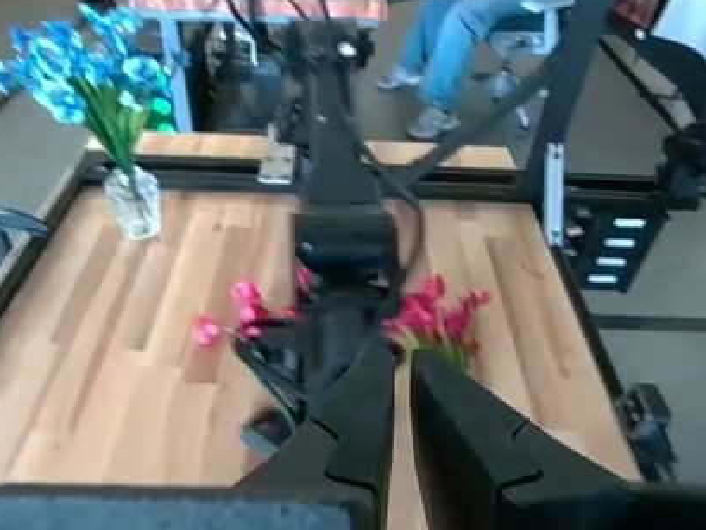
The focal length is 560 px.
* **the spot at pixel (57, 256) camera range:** 30.3 inches
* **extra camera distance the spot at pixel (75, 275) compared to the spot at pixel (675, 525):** 27.8 inches
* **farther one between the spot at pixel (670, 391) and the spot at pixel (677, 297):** The spot at pixel (677, 297)
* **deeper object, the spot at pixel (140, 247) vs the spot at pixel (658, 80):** The spot at pixel (658, 80)
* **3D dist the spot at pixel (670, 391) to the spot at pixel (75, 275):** 67.9 inches
